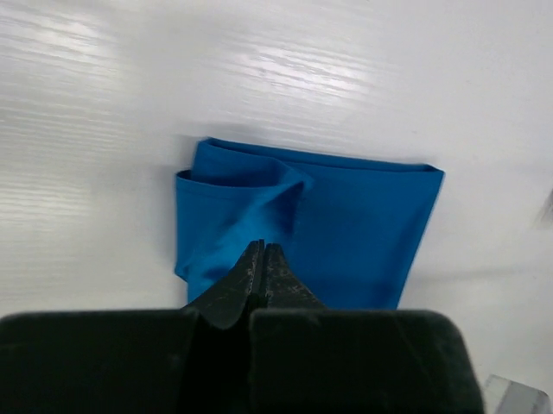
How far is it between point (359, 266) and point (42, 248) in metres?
0.20

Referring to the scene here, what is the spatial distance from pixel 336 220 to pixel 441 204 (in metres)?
0.09

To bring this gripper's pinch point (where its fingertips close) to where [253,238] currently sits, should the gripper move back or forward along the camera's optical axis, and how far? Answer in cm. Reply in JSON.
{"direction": "forward", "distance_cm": 5.1}

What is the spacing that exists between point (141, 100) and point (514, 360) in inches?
18.64

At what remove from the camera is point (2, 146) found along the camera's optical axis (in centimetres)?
15.4

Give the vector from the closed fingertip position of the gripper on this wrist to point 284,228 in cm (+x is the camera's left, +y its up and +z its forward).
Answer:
(-0.9, 0.6, 6.4)

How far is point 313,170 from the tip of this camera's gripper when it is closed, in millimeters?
74

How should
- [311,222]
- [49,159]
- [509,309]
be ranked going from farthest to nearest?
[509,309], [311,222], [49,159]

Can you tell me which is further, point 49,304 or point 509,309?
point 509,309

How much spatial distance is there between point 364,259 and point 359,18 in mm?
156

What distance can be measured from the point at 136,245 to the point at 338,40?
16.0cm

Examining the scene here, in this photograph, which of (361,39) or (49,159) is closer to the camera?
(49,159)

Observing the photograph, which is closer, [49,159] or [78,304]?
[49,159]

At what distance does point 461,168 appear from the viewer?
247 mm

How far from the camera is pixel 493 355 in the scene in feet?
1.23

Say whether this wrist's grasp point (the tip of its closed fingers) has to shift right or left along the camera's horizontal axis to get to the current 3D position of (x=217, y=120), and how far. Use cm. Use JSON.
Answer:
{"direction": "left", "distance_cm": 2.7}

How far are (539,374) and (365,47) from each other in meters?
0.48

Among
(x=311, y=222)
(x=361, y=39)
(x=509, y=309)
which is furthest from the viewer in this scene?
(x=509, y=309)

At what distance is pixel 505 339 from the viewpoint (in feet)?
1.21

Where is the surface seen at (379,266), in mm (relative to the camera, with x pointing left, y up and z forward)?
(-77, -41, 257)

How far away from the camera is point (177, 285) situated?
8.34 inches

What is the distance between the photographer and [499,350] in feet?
1.23

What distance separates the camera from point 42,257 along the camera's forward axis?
0.18m

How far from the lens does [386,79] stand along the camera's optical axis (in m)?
0.20

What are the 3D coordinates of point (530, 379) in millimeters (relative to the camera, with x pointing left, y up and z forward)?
(-322, -215, 428)

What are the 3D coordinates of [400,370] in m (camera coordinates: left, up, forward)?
(-0.011, -0.014, 0.030)

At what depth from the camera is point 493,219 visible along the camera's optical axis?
0.921 ft
